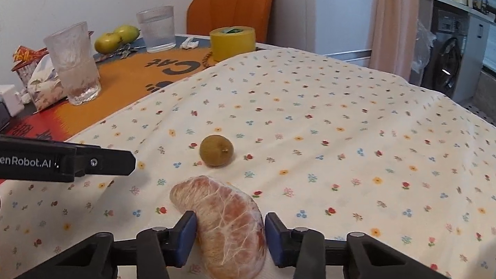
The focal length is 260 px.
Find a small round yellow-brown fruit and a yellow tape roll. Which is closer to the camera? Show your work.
Small round yellow-brown fruit: at (216, 148), depth ≈ 20.8 cm
Yellow tape roll: at (229, 42), depth ≈ 39.8 cm
Comparison: 20.8 < 39.8
Closer: small round yellow-brown fruit
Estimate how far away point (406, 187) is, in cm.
17.4
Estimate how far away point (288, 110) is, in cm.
27.6
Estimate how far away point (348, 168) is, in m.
0.198
